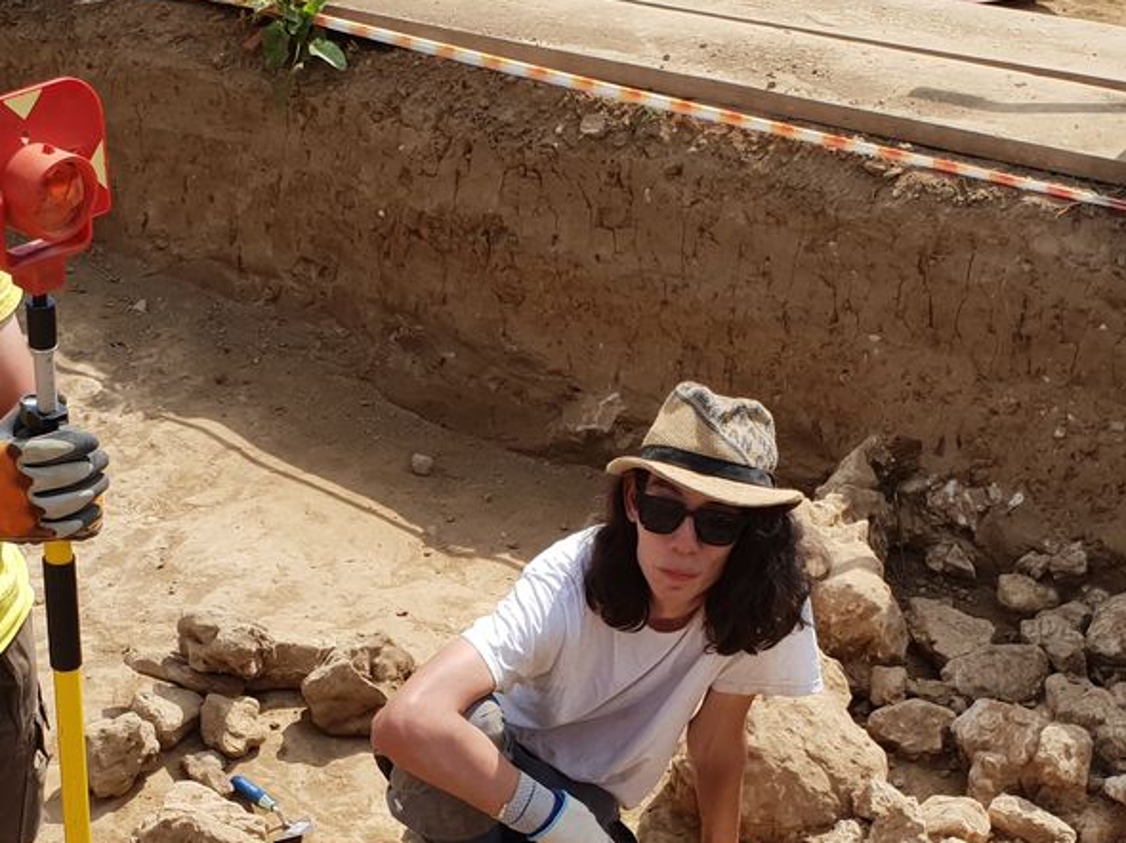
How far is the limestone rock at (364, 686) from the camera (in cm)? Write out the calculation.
Endpoints: (388, 638), (320, 731)
True size: about 25.3 cm
Size in the image = sqrt((388 - 320)^2 + (731 - 638)^2) = 115 px
Focal length: about 2110 px
Distance = focal length * true size / size in the image = 2110 * 25.3 / 115 = 464.2 cm
